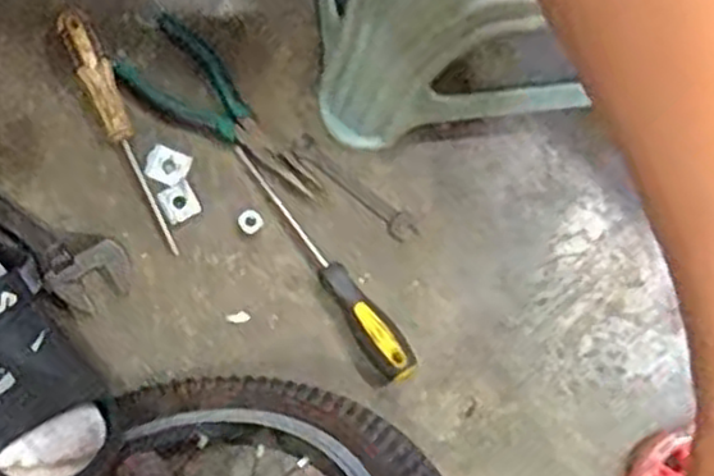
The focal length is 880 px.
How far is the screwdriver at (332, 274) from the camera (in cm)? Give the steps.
Edges: (233, 144), (407, 376)
Real span parallel to the image plane ≈ 22.6 cm
Span in the image = √((407 - 233)² + (376 - 144)²) = 290 px
Depth = focal length × real span / span in the image = 880 × 22.6 / 290 = 68.6 cm
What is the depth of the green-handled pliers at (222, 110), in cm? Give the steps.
Edges: (112, 58), (320, 189)
Real span parallel to the image plane ≈ 19.8 cm
Span in the image = √((320 - 112)² + (189 - 58)²) = 246 px
Depth = focal length × real span / span in the image = 880 × 19.8 / 246 = 70.8 cm
